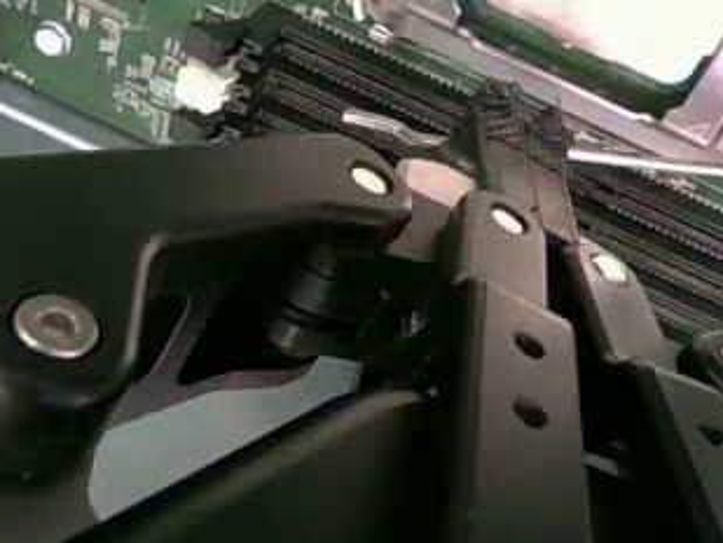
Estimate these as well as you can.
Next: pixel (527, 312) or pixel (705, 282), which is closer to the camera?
Pixel (527, 312).

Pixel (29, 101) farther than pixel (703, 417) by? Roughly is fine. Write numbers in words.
Twelve centimetres.

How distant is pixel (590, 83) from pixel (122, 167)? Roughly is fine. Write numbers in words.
Nine centimetres.

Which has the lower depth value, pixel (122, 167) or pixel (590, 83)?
Pixel (122, 167).

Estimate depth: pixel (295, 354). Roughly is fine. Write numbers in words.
Eleven centimetres.

